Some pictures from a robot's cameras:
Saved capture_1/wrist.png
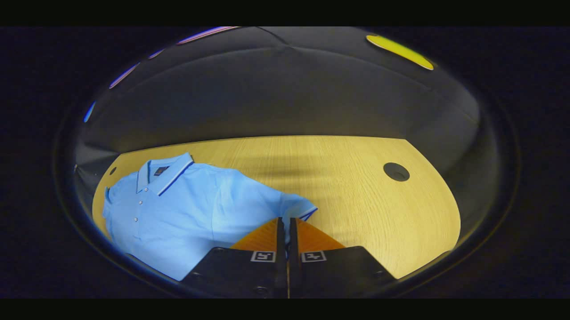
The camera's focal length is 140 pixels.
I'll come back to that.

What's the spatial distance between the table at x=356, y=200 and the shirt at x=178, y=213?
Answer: 26 cm
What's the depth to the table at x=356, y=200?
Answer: 16 cm
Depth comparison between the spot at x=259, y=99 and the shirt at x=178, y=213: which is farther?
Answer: the spot at x=259, y=99
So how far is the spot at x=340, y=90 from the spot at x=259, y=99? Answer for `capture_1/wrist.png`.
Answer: 15 cm
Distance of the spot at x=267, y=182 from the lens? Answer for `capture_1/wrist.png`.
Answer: 19 cm
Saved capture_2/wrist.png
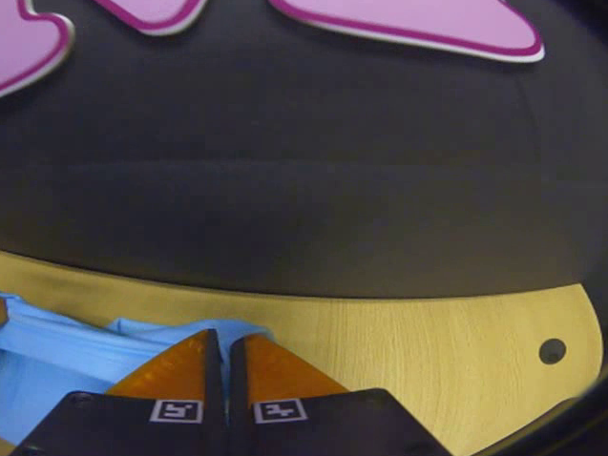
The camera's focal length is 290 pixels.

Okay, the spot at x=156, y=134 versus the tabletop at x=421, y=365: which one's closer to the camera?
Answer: the spot at x=156, y=134
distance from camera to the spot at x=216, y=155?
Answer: 18 cm
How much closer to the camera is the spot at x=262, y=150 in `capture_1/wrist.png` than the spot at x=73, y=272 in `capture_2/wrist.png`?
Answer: 10 cm
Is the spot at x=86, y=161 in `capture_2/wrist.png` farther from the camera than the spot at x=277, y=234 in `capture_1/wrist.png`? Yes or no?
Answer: yes
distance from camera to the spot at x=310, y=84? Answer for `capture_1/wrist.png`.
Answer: 18 cm
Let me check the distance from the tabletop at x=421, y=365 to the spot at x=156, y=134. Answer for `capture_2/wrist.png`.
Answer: 37 cm
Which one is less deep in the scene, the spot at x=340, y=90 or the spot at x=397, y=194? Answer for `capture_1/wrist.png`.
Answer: the spot at x=397, y=194
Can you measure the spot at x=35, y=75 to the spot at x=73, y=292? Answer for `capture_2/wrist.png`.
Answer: 37 cm
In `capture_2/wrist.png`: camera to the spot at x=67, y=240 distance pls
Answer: 29 cm
